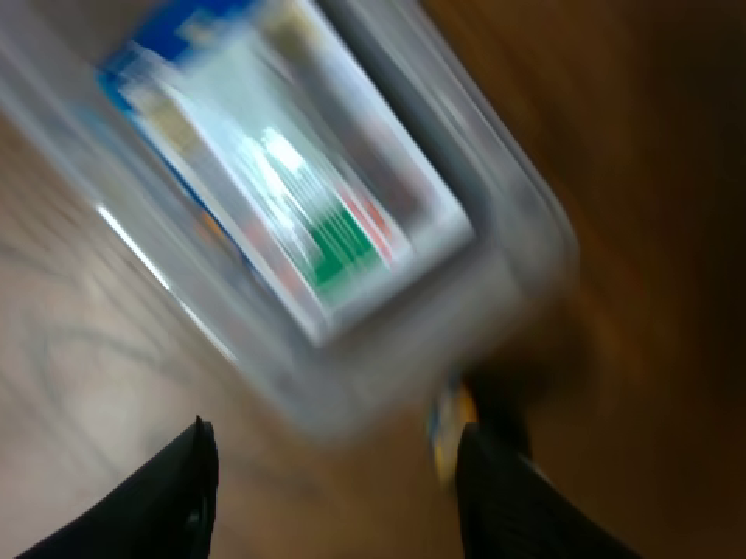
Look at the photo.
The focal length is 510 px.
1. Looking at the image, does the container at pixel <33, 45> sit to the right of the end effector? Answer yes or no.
no
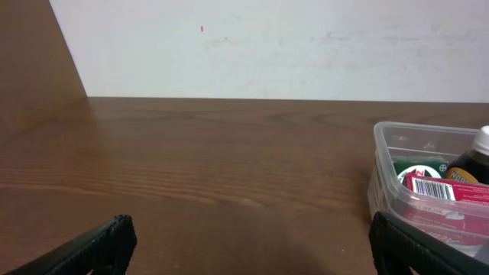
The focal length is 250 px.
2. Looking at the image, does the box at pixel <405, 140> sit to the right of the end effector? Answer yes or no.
yes
